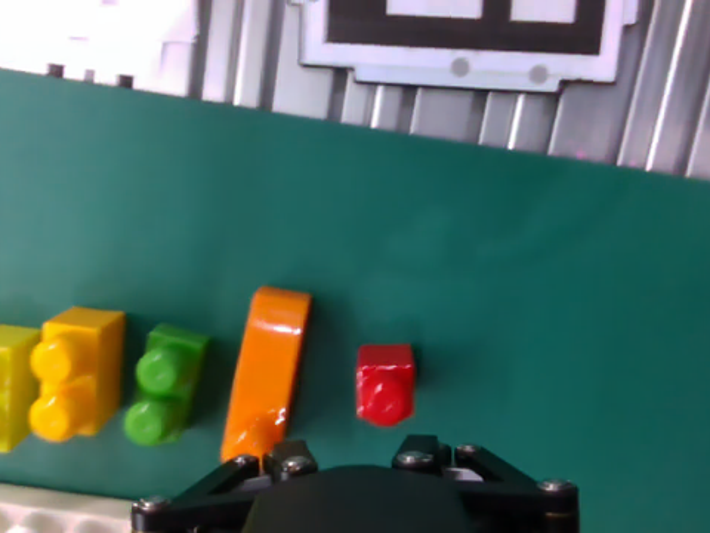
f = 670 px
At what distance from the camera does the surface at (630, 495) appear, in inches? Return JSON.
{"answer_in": 16.3}
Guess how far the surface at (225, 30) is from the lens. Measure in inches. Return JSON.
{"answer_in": 14.7}
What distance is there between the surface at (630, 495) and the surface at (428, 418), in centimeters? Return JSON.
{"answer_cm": 13.6}
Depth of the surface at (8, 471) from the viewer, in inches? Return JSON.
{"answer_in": 16.8}
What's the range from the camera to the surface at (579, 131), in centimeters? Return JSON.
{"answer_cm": 37.8}
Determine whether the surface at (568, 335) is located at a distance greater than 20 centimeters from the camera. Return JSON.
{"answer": true}
